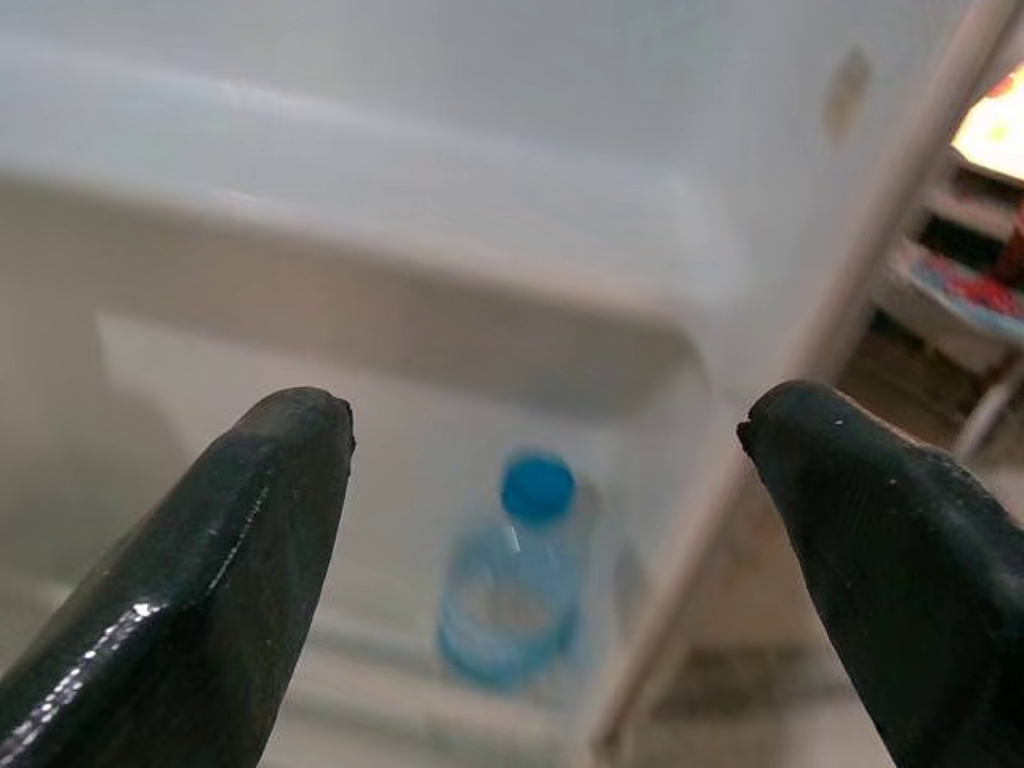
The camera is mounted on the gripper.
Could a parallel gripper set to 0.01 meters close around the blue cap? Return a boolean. False
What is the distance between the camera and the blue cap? 0.303 meters
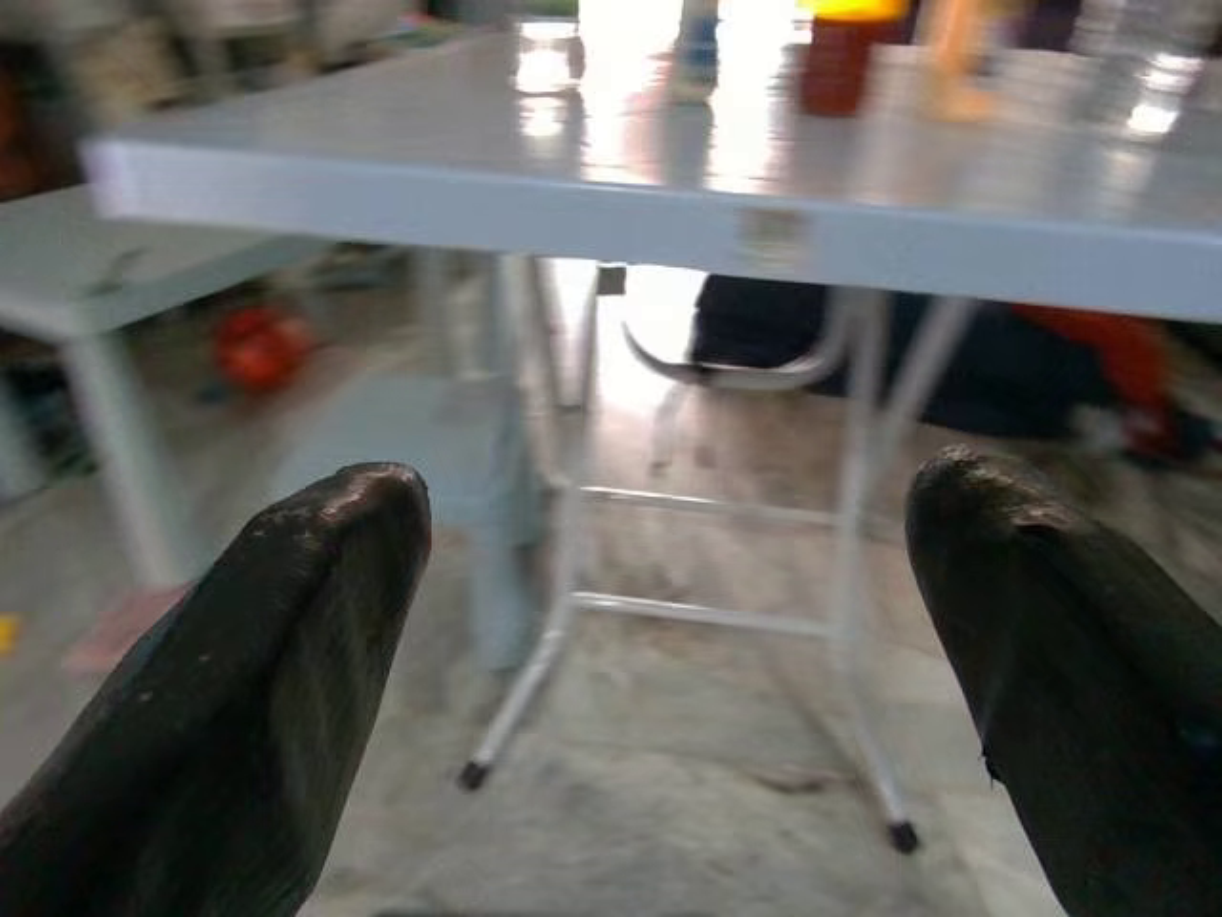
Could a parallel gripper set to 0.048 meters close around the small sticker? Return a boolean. True
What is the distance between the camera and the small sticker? 0.406 meters
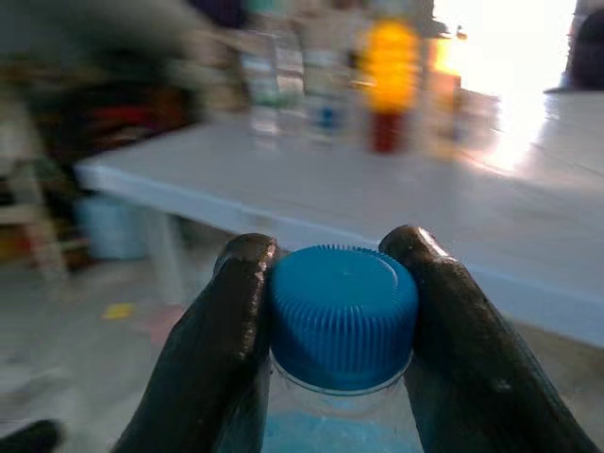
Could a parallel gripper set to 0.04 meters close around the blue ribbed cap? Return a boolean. True
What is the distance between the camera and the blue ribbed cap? 0.066 meters
